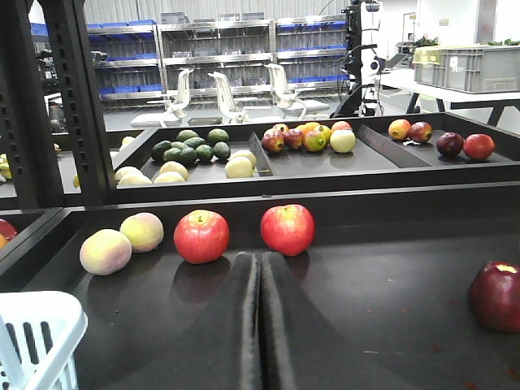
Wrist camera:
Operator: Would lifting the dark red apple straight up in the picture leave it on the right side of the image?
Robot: yes
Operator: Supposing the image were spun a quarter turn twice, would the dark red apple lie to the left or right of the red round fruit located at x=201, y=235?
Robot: left
